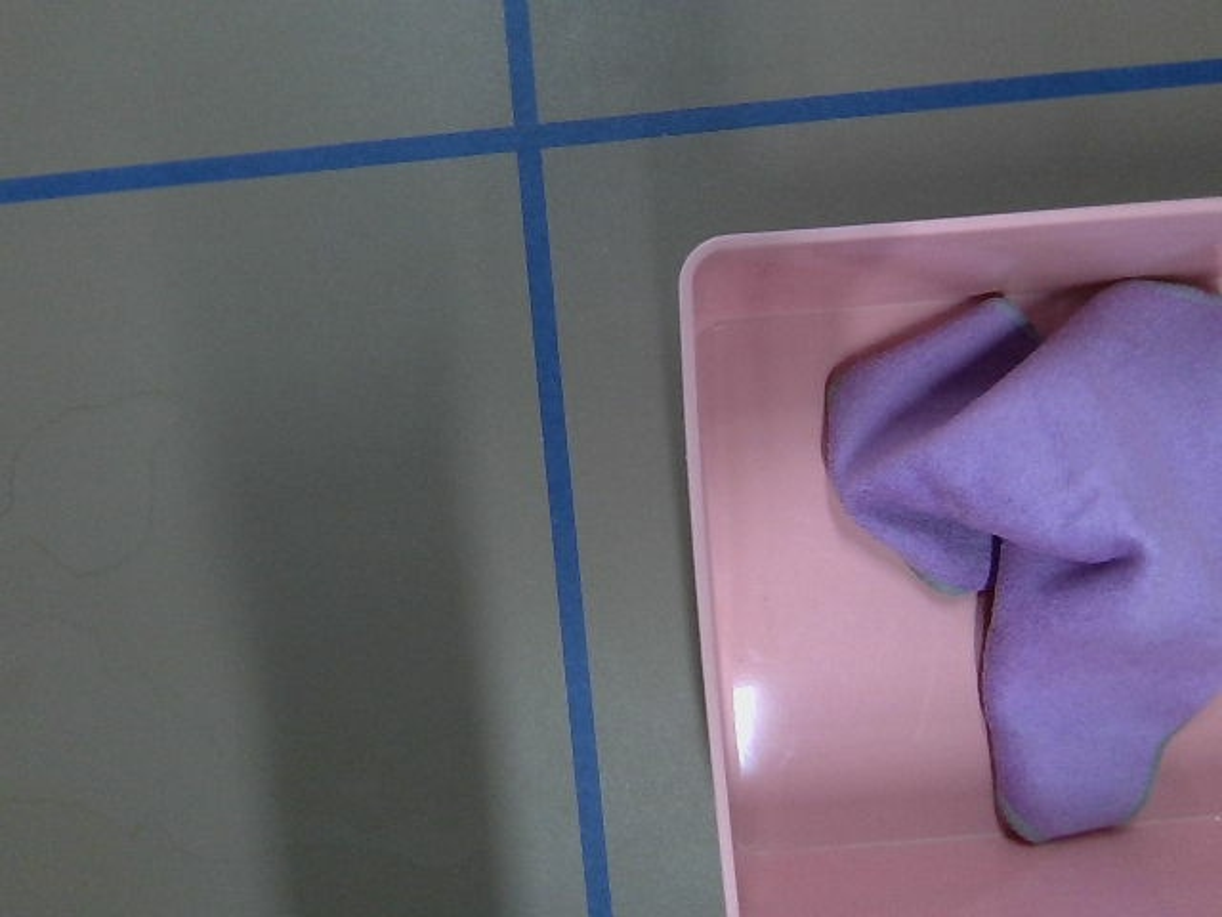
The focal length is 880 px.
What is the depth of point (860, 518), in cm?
34.4
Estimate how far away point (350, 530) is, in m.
0.366
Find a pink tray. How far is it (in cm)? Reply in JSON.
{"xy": [846, 730], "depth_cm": 36.3}
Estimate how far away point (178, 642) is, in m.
0.368
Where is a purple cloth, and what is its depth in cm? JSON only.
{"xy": [1072, 449], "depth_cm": 30.6}
